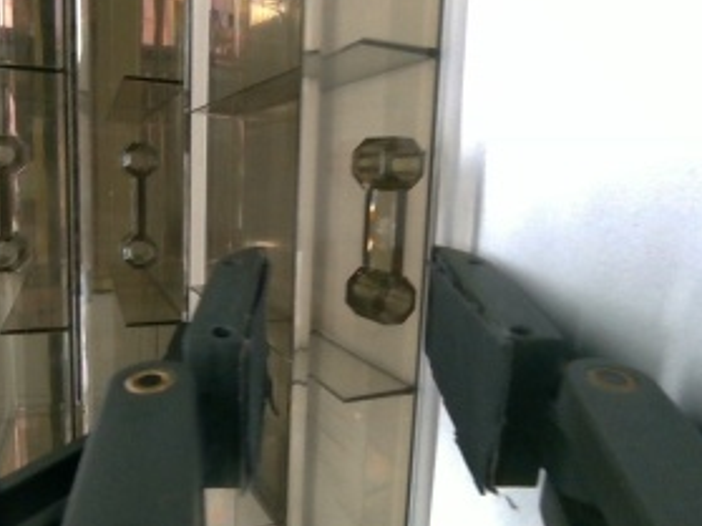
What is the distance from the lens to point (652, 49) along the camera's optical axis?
0.257 feet

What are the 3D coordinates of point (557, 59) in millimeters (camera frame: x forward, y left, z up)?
(91, -33, 33)

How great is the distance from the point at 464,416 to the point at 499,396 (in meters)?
0.014

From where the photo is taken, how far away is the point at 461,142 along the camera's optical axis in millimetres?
112

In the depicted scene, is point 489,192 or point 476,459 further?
point 489,192

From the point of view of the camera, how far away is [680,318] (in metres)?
0.076

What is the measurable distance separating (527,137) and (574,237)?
20mm

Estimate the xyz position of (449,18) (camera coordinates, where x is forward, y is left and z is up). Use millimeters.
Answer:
(114, -20, 50)

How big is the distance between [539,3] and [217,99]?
96mm

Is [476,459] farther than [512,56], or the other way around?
[512,56]

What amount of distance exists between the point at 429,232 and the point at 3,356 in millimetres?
119

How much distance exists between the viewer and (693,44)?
74 millimetres

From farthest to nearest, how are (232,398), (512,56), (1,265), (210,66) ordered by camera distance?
(210,66) > (1,265) > (512,56) > (232,398)

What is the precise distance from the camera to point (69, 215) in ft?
0.469

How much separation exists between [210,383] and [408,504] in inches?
2.98

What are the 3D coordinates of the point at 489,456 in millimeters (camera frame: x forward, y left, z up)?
(75, -18, -26)

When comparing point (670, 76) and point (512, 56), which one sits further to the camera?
point (512, 56)

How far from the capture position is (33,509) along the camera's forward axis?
0.191 ft

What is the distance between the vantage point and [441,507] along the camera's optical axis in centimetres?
12.1

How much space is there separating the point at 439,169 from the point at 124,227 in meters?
0.090

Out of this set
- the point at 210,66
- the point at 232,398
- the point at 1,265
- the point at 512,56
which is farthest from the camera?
the point at 210,66

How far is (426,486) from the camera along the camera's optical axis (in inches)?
4.94

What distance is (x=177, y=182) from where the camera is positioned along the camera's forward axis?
15.5 centimetres
